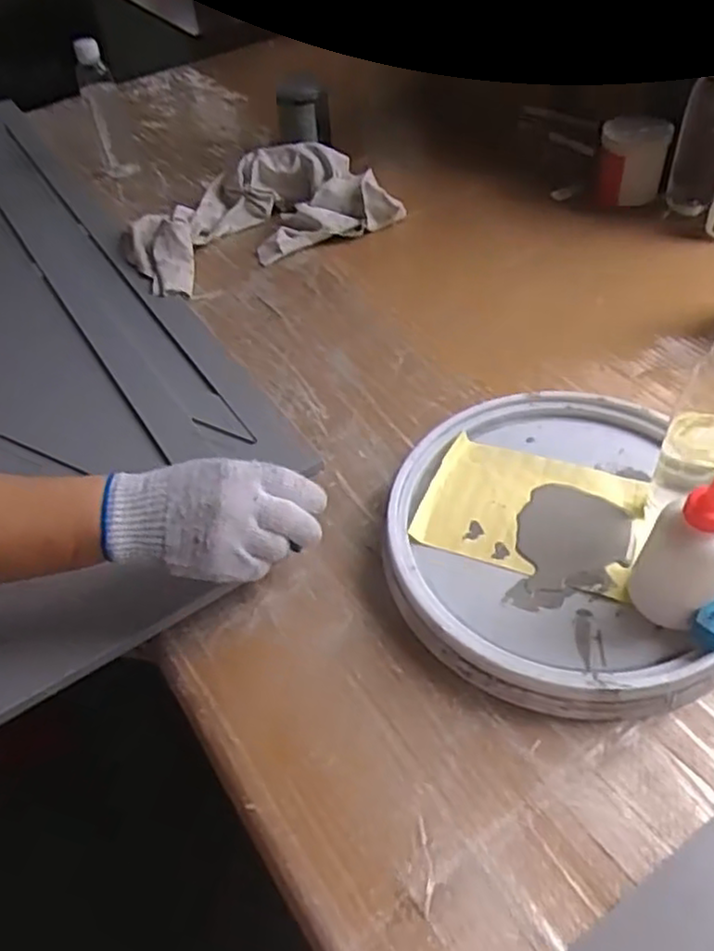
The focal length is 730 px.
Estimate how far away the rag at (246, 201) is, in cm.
97.1
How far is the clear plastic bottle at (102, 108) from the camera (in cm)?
108.4
